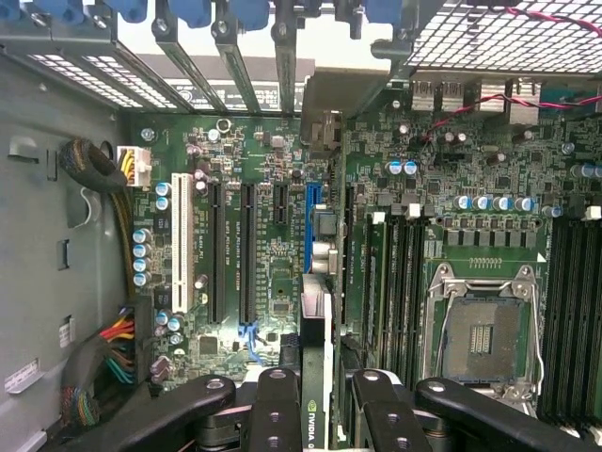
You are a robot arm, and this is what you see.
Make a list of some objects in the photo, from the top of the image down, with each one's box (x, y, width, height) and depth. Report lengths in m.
1. multicolored wire bundle: [490, 7, 112, 31]; 0.124 m
2. green computer motherboard: [132, 93, 470, 309]; 0.243 m
3. white power connector: [117, 146, 35, 42]; 0.219 m
4. multicolored wire bundle: [119, 150, 16, 32]; 0.207 m
5. white PCI slot: [171, 173, 23, 141]; 0.223 m
6. blue PCIe slot: [304, 183, 18, 90]; 0.233 m
7. black RAM slot: [208, 183, 18, 141]; 0.240 m
8. black PCIe slot: [239, 184, 18, 141]; 0.230 m
9. black RAM slot: [273, 184, 16, 41]; 0.230 m
10. black PCIe slot: [341, 186, 14, 139]; 0.232 m
11. black RAM slot: [537, 218, 65, 210]; 0.249 m
12. black PCIe slot: [396, 218, 29, 171]; 0.240 m
13. multicolored wire bundle: [100, 314, 35, 70]; 0.208 m
14. multicolored wire bundle: [61, 387, 39, 40]; 0.175 m

